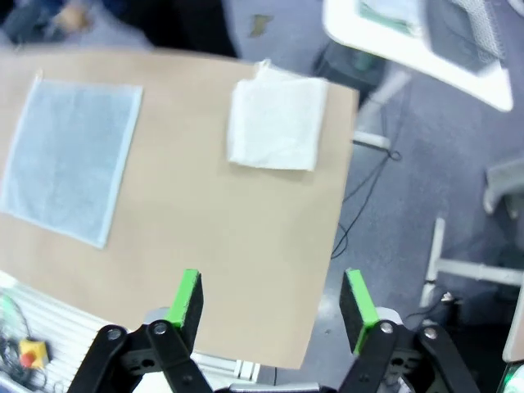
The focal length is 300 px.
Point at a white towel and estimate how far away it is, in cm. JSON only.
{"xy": [275, 123], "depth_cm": 55.5}
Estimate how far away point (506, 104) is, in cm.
64.0
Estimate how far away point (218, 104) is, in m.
0.577
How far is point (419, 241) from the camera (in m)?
1.489
